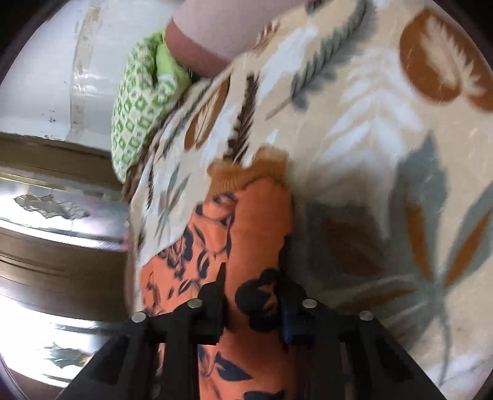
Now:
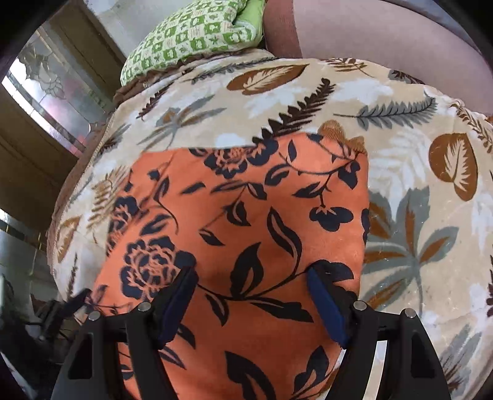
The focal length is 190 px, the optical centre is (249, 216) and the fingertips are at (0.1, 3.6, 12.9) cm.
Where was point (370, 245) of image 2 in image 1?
[356, 291]
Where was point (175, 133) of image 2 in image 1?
[168, 219]
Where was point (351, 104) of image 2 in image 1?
[280, 86]
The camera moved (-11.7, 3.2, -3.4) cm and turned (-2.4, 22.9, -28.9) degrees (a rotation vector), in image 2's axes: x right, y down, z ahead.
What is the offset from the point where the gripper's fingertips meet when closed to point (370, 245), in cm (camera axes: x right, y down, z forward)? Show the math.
In image 1: (356, 291)
Lens distortion: too large to triangulate
Depth ≈ 14.7 cm
Right of the camera ≈ 11.1 cm
Down from the camera ≈ 2.6 cm
From the fingertips = (right, down, depth) − fingertips = (11.1, 2.6, 14.7) − (0.1, 3.6, 12.9) = (11.0, -1.0, 1.8) cm
Between the fingers? no
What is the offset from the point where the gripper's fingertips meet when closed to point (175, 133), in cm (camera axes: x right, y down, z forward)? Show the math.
In image 1: (168, 219)
Lens distortion: noticeable, but triangulation still works here
Corrected for the turn = (168, 219) rotated by (2.4, -22.9, 28.9) degrees = (71, 136)
Parallax in x = 71 − 175 = -104 px
Pixels from centre = 71 − 249 = -178 px
Depth = (focal length × move right − pixels from centre × move ahead) / parallax = (190 × (-11.7) − (-178) × (-3.4)) / (-104) = (-2223 − 605.2) / (-104) = -2828.2 / (-104) = 27.2 cm
Right of the camera ≈ -12.2 cm
Down from the camera ≈ -13.7 cm
From the fingertips = (right, down, depth) − fingertips = (-12.2, -13.7, 27.2) − (0.1, 3.6, 12.9) = (-12.3, -17.3, 14.3) cm
Between the fingers? no
